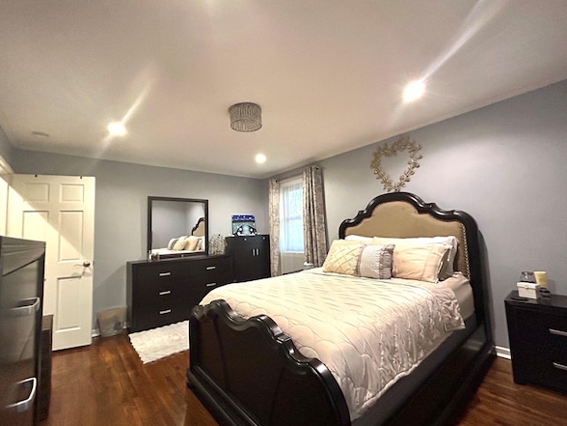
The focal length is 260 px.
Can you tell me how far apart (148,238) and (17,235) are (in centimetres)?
139

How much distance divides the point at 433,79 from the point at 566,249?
174 centimetres

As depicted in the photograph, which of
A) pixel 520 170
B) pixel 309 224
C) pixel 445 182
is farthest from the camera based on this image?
pixel 309 224

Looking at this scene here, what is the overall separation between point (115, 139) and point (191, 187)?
1.53m

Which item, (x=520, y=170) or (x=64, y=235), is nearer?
(x=520, y=170)

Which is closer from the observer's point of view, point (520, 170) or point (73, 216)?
point (520, 170)

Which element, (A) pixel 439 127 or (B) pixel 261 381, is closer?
(B) pixel 261 381

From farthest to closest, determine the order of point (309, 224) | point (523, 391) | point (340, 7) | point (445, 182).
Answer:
point (309, 224)
point (445, 182)
point (523, 391)
point (340, 7)

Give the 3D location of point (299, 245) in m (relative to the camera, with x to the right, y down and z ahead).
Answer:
(0.28, 0.57, 4.54)

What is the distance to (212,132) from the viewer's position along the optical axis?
300 cm

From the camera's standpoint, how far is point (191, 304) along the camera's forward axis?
12.7 feet

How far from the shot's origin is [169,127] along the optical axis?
2.81m

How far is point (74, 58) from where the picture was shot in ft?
5.63

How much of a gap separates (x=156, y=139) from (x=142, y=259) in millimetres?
1836

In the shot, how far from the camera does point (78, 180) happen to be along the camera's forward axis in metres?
3.27

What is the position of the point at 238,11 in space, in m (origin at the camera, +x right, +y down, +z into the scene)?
(-0.24, -1.07, 1.40)

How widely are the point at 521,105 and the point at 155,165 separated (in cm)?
454

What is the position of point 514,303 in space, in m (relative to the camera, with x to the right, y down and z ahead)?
(1.80, 0.71, 2.00)

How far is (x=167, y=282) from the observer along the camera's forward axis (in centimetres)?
366

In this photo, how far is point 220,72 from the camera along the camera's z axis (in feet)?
6.25

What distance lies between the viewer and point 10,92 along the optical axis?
2.06 metres

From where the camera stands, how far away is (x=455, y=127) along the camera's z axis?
2695mm

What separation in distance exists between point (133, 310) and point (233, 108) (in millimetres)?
2804
